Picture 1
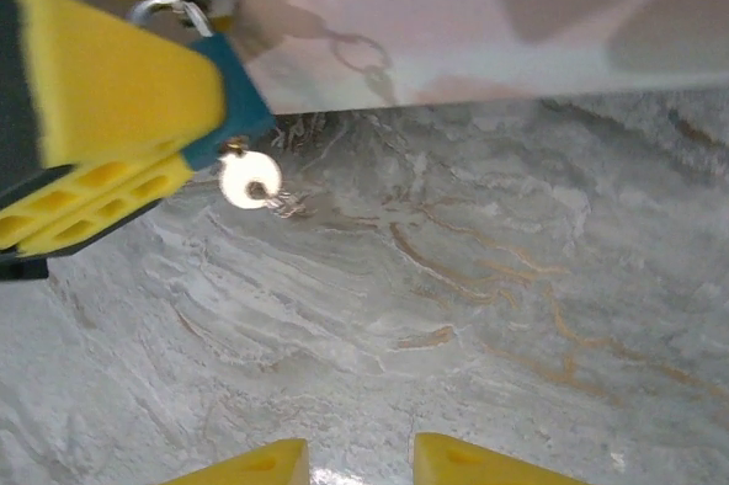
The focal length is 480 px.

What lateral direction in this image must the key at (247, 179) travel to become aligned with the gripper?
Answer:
Right
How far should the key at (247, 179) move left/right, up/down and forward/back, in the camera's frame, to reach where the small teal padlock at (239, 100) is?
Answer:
0.002 metres to the left, 0.019 metres up, 0.000 metres back
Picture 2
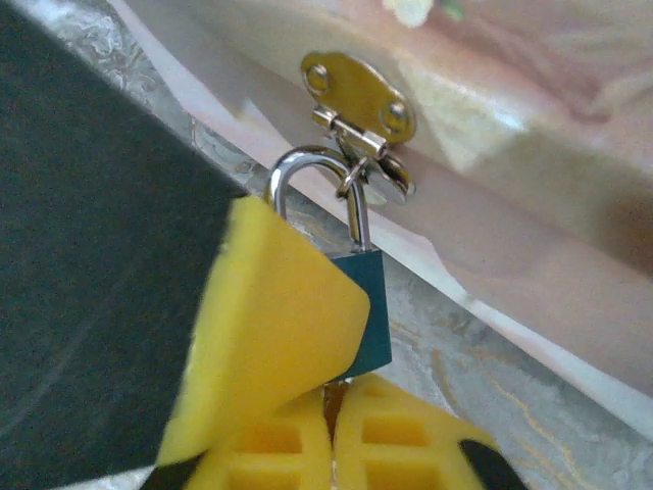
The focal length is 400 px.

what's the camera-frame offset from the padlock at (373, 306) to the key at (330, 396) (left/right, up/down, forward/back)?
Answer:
0.009 metres to the left, 0.017 metres down, 0.004 metres back
